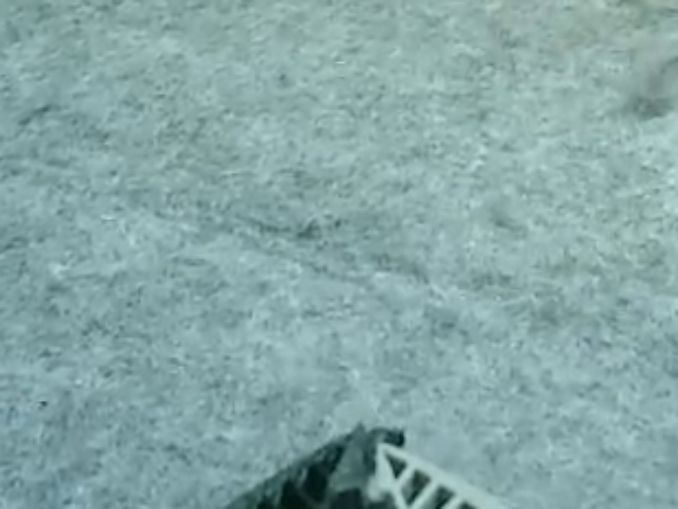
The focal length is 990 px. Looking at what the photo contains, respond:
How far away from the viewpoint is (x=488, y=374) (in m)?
0.211

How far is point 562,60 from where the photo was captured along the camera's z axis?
267 mm

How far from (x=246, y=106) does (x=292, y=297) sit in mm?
65

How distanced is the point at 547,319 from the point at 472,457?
3.8 cm

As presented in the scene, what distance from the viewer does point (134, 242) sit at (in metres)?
0.247

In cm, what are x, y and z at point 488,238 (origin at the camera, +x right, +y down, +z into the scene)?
(3.5, -0.4, 23.4)

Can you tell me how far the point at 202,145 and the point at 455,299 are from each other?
8.3 cm

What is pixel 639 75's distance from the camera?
26.0cm

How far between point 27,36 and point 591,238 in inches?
6.89

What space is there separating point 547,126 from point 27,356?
0.138m

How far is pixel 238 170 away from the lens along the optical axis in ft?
0.844

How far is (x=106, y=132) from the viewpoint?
0.271 meters

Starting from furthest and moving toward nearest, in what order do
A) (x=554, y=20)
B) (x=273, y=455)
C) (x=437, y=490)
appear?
(x=554, y=20), (x=273, y=455), (x=437, y=490)

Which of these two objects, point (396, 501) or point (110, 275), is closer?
point (396, 501)

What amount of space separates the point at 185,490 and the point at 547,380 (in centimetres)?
7.9

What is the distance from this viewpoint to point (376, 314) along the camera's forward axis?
8.84 inches

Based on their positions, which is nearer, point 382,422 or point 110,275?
point 382,422

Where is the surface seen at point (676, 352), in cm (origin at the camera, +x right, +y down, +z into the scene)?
(7.3, 2.1, 20.8)

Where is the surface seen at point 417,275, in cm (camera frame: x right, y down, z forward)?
(1.8, 0.5, 23.0)

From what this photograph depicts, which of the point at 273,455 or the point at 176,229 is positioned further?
the point at 176,229

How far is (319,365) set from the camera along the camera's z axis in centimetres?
21.9

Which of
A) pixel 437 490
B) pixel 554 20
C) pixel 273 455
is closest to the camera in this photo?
pixel 437 490

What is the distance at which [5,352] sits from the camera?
0.759ft
